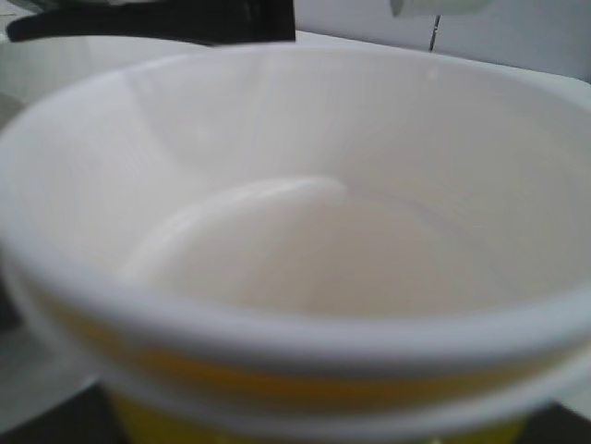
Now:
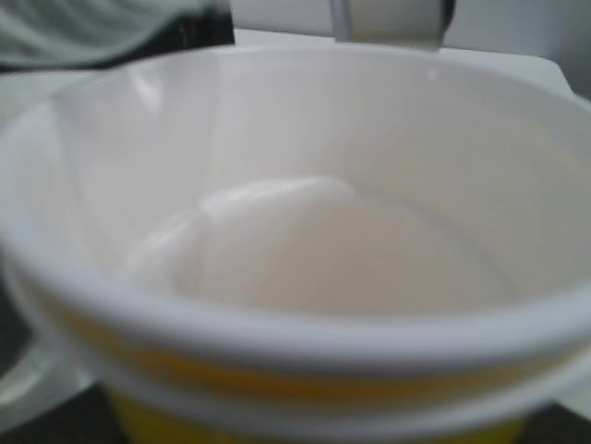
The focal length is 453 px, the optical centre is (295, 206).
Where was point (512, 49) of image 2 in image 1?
[550, 67]
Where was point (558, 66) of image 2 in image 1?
out of view
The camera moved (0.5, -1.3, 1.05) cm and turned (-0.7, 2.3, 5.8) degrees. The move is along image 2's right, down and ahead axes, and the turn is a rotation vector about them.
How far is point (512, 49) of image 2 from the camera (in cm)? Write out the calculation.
Match in image 1: (550, 67)
Lens distortion: small
Without the rotation = (550, 67) rotated by (0.7, -2.3, -5.8) degrees = (512, 40)
Disparity in y = 40 − 49 = -9 px, too small to triangulate
Depth by eye ≈ 50.8 cm
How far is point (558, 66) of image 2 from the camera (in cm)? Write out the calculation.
Match in image 1: out of view, so can't triangulate
Depth by eye ≈ 50.0 cm
